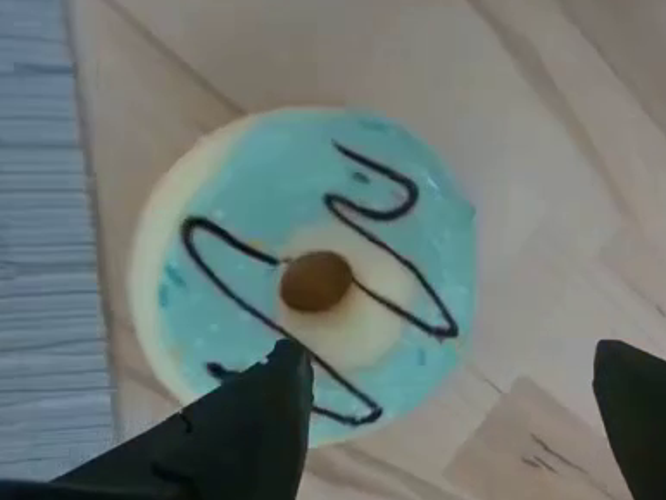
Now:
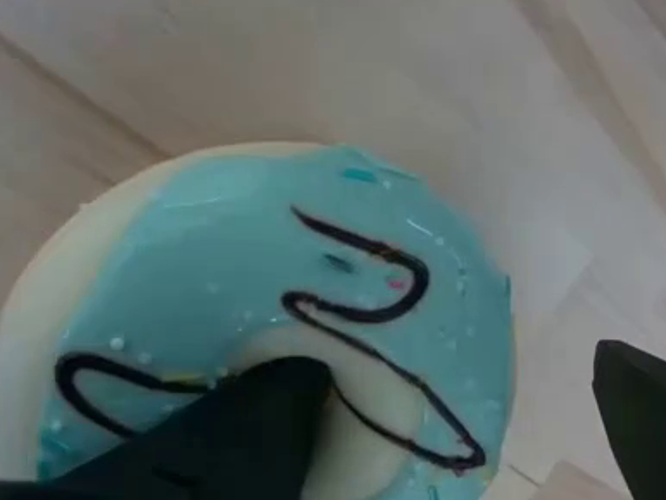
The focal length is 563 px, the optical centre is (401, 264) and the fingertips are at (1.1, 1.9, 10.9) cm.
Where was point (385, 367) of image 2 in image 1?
[388, 253]
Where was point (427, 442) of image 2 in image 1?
[417, 313]
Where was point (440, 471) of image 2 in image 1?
[427, 338]
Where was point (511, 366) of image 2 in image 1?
[474, 263]
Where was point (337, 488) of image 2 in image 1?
[355, 343]
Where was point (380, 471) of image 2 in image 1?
[385, 335]
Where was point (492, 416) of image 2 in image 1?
[462, 298]
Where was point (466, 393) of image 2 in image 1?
[444, 279]
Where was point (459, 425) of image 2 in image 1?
[440, 302]
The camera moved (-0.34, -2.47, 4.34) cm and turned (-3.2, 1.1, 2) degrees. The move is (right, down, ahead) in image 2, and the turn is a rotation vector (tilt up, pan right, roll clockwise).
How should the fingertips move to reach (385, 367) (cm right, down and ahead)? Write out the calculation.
Same point in image 1: (388, 253)
Lens distortion: small
With the camera's turn undone = (388, 253) rotated by (3.2, -1.1, -2) degrees = (376, 222)
Shift in y = 222 − 367 = -145 px
Pixels from centre = 222 − 264 = -42 px
Depth = (focal length × move down − pixels from centre × move ahead) / shift = (563 × (-2.47) − (-42) × 4.34) / (-145) = (-1390.61 − (-182.28)) / (-145) = -1208.33 / (-145) = 8.3 cm
Right of the camera = (x − centre x) × depth / focal length = (385 − 401) × 8.3 / 563 = -0.2 cm
Down from the camera = (y − centre y) × depth / focal length = (367 − 264) × 8.3 / 563 = 1.5 cm
Offset = (right, down, depth) − fingertips = (-0.2, 1.5, 8.3) − (1.1, 1.9, 10.9) = (-1.3, -0.4, -2.6) cm
Would the fingertips close on that exact spot? maybe
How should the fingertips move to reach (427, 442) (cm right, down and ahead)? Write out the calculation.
Same point in image 1: (417, 313)
Lens distortion: small
With the camera's turn undone = (417, 313) rotated by (3.2, -1.1, -2) degrees = (407, 281)
Shift in y = 281 − 442 = -161 px
Pixels from centre = 281 − 264 = 17 px
Depth = (focal length × move down − pixels from centre × move ahead) / shift = (563 × (-2.47) − 17 × 4.34) / (-161) = (-1390.61 − 73.78) / (-161) = -1464.39 / (-161) = 9.1 cm
Right of the camera = (x − centre x) × depth / focal length = (427 − 401) × 9.1 / 563 = 0.4 cm
Down from the camera = (y − centre y) × depth / focal length = (442 − 264) × 9.1 / 563 = 2.9 cm
Offset = (right, down, depth) − fingertips = (0.4, 2.9, 9.1) − (1.1, 1.9, 10.9) = (-0.7, 1.0, -1.8) cm
Would the fingertips close on that exact spot? yes
